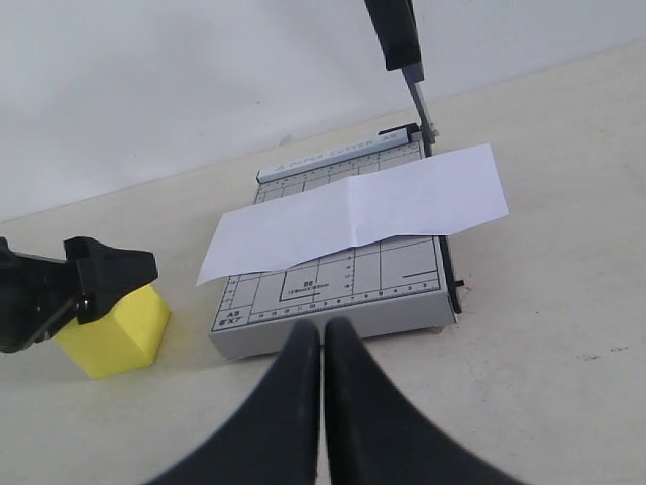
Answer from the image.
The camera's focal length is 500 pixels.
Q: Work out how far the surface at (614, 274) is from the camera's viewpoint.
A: It's 32.7cm away.
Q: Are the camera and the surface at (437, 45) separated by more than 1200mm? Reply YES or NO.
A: NO.
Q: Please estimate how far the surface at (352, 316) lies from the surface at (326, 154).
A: approx 21.6cm
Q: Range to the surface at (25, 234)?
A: Around 76.4cm.
